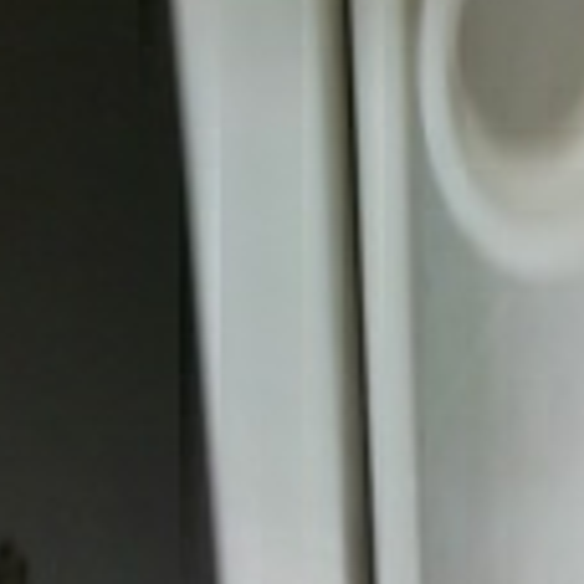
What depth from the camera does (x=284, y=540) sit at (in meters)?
0.13

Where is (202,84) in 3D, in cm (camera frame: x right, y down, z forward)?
(-1.3, -1.7, 11.6)

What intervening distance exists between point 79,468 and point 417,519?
0.07 m

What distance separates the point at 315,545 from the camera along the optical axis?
0.418 ft

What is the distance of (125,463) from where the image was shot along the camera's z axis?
16.1cm

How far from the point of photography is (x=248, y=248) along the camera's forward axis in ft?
0.39

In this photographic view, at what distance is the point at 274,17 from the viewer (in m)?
0.11

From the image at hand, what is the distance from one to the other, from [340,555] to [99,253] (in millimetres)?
58

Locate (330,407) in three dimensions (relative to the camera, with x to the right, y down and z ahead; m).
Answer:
(0.006, 0.010, 0.122)

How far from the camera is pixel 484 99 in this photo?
0.432 ft

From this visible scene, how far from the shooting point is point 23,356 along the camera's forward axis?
6.33 inches

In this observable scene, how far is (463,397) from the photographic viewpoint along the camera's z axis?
14.5cm

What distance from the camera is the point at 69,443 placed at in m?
0.16

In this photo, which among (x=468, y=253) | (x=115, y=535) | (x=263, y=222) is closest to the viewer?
(x=263, y=222)

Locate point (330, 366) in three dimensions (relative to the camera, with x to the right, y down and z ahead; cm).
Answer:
(0.6, 0.6, 12.1)

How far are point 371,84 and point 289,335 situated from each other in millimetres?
25

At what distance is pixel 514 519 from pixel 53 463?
89mm

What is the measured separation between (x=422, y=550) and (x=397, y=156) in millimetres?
54

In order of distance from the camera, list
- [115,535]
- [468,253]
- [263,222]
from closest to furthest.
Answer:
[263,222]
[468,253]
[115,535]

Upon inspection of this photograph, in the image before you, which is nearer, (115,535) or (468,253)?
(468,253)

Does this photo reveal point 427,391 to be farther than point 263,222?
Yes

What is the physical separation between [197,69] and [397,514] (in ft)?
0.16

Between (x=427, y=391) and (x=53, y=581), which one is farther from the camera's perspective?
(x=53, y=581)
